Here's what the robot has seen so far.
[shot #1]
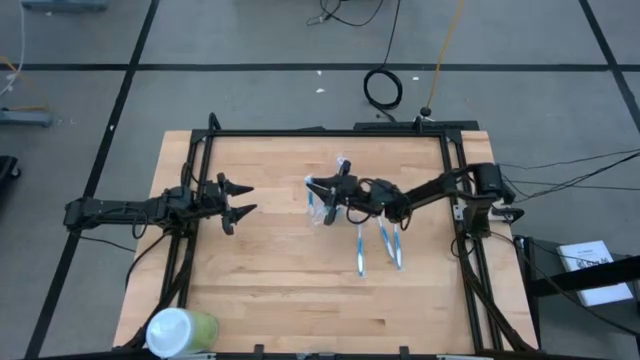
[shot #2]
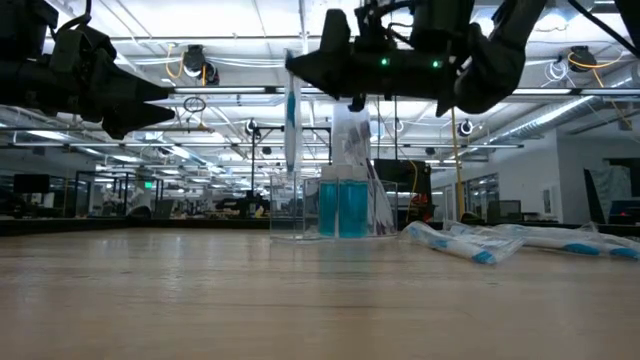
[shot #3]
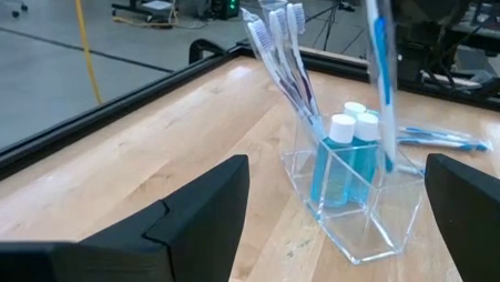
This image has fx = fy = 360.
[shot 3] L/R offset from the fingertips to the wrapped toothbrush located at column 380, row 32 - 4 cm to the right
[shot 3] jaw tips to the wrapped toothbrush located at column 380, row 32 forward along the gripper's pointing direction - 14 cm
